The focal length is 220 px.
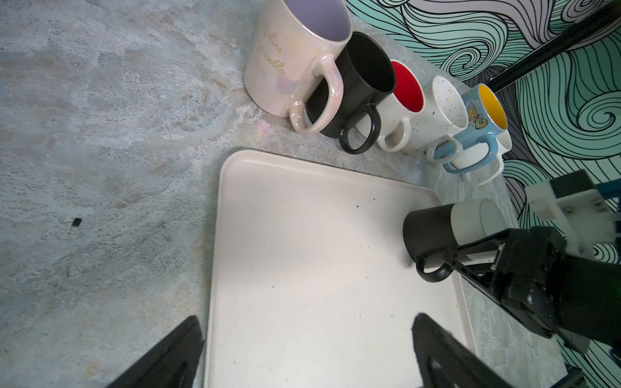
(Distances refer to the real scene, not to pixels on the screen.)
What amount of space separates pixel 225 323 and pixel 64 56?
0.885 feet

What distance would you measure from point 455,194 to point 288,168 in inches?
15.05

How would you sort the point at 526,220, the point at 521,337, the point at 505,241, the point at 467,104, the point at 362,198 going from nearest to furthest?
the point at 505,241 < the point at 362,198 < the point at 467,104 < the point at 521,337 < the point at 526,220

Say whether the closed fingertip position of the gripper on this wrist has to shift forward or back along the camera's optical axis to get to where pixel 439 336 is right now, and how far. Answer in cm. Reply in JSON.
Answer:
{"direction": "back", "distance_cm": 1.8}

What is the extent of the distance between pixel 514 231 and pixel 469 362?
0.666 feet

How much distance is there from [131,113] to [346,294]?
0.290m

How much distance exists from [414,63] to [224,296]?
619 millimetres

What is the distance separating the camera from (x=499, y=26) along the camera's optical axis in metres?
0.545

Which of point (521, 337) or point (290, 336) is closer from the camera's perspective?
point (290, 336)

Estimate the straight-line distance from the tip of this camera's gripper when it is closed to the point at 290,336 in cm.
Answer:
14.9

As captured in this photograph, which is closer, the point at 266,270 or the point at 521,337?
the point at 266,270

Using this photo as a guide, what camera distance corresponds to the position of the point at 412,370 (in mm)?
278

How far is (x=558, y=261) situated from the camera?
0.588ft

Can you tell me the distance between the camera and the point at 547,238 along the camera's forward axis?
0.178m

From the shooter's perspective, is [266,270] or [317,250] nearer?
[266,270]

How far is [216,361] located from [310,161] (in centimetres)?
22.7

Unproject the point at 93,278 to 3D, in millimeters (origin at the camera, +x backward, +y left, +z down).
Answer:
(-167, 163, 56)

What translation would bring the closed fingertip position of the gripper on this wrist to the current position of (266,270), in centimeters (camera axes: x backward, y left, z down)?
(-13.3, 4.1, 1.8)

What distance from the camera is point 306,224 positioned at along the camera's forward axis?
0.868 ft

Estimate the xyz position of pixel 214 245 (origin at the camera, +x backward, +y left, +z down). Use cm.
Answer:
(-20.2, 8.4, 3.9)

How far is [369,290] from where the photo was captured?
28.1 centimetres

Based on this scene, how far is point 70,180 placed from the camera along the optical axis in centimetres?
17.6

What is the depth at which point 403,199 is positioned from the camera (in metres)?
0.365

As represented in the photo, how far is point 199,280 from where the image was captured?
19.9cm

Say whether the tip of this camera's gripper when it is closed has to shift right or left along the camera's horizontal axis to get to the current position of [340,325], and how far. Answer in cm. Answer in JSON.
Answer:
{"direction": "right", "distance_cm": 4.0}

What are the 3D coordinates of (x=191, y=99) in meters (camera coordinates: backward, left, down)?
(-0.243, 0.128, -0.105)

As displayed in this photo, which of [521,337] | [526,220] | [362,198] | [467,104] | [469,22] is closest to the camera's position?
[362,198]
